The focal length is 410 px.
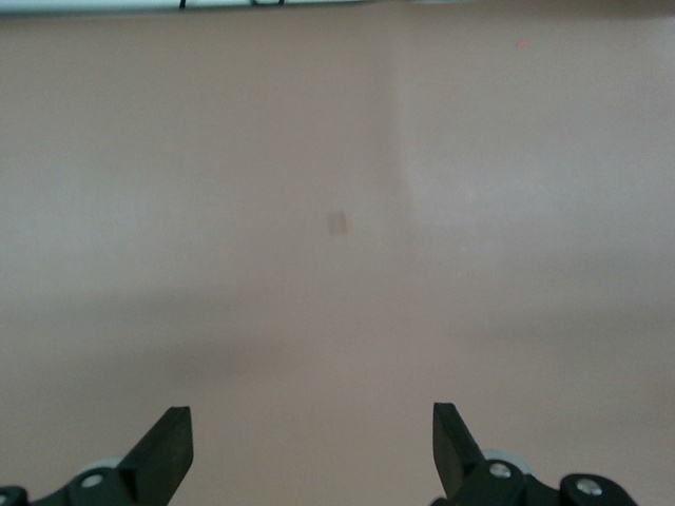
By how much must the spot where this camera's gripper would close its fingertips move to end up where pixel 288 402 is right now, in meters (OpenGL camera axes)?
(-0.060, -0.133, -0.386)

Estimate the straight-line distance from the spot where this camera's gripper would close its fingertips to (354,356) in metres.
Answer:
0.394

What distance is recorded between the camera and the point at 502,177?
546 mm

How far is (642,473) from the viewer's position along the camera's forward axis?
57.5cm

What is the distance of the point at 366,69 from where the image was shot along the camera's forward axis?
53.3cm

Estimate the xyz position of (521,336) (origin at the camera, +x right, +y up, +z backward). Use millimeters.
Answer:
(248, -109, -558)

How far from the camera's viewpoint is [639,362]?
567 millimetres

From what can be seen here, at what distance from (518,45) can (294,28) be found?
0.296m

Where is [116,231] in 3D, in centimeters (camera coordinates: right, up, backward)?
(-29.3, 3.4, -53.0)

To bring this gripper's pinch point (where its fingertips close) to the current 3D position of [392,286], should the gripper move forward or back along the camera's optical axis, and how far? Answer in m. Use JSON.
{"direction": "forward", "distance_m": 0.383}

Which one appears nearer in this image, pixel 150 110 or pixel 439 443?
pixel 439 443

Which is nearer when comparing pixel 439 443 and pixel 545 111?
pixel 439 443

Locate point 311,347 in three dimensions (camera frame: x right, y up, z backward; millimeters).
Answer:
(-39, -120, -548)

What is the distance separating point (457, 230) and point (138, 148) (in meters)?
0.431

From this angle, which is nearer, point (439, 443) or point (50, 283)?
point (439, 443)

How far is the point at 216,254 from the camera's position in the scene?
0.537 meters

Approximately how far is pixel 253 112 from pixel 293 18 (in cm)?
13.2

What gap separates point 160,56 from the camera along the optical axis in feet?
1.713

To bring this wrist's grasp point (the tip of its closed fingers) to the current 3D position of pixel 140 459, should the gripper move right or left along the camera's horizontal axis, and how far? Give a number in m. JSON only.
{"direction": "left", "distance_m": 0.046}

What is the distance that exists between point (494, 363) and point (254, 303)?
0.336 metres

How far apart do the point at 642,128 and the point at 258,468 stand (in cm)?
69.8

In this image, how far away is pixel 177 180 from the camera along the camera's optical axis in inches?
20.87

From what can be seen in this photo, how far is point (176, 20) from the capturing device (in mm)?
520

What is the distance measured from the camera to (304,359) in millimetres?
548

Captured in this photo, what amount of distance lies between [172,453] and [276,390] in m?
0.433
